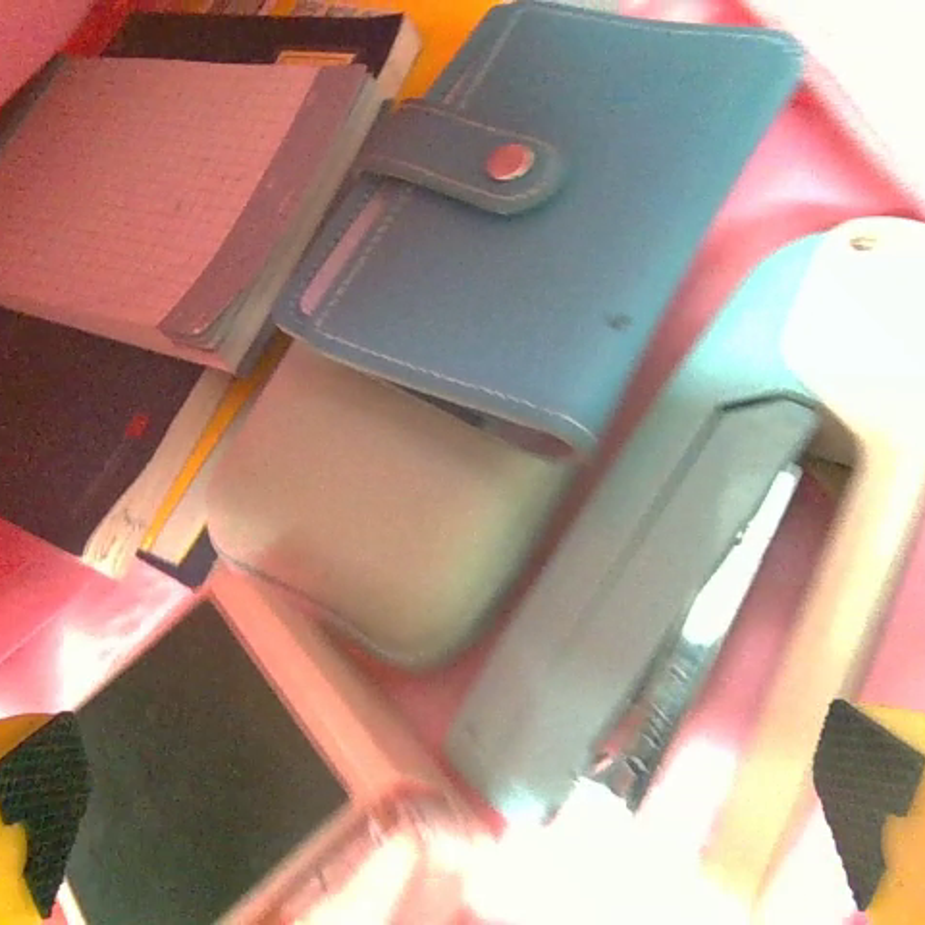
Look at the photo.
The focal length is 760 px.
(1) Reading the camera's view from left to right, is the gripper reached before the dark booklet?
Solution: No
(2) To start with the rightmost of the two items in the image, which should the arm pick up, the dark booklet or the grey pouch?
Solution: The grey pouch
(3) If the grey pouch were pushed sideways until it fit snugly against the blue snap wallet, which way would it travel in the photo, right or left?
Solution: Right
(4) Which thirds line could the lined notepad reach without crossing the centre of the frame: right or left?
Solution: Left
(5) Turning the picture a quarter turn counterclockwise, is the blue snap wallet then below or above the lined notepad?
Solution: Above
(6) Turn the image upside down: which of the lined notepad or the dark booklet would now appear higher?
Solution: The dark booklet
